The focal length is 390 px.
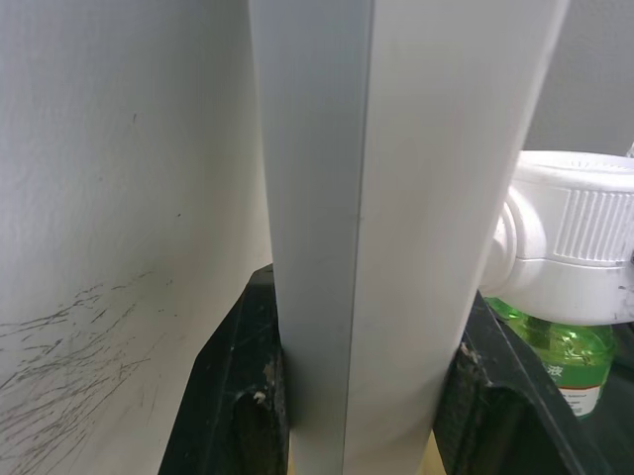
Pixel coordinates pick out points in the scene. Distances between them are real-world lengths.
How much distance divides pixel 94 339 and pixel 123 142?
46 millimetres

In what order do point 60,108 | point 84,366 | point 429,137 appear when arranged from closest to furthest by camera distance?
point 429,137 → point 60,108 → point 84,366

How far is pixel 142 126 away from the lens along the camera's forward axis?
8.4 centimetres

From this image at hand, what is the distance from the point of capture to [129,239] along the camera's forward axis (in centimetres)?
9.1

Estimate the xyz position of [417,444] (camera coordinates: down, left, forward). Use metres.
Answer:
(0.039, -0.019, 0.071)

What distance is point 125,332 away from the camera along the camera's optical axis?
0.324 feet

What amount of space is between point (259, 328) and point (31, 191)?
4.6 cm

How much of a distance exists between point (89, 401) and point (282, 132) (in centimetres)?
8.6

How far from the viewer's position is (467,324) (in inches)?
2.55

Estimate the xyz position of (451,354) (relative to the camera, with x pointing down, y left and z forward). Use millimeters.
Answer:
(19, -21, 60)

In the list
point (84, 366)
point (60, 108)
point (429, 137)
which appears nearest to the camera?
point (429, 137)

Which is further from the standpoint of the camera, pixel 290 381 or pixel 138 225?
pixel 138 225

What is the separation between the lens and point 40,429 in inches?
3.27

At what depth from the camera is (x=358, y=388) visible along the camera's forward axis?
6.1 cm

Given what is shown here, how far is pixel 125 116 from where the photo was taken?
0.264ft

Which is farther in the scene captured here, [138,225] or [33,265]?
[138,225]

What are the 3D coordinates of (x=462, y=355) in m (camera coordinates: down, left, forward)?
(0.019, -0.023, 0.060)

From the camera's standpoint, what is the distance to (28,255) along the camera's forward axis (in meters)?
0.07

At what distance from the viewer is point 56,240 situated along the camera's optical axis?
0.07m

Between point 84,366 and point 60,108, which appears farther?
point 84,366
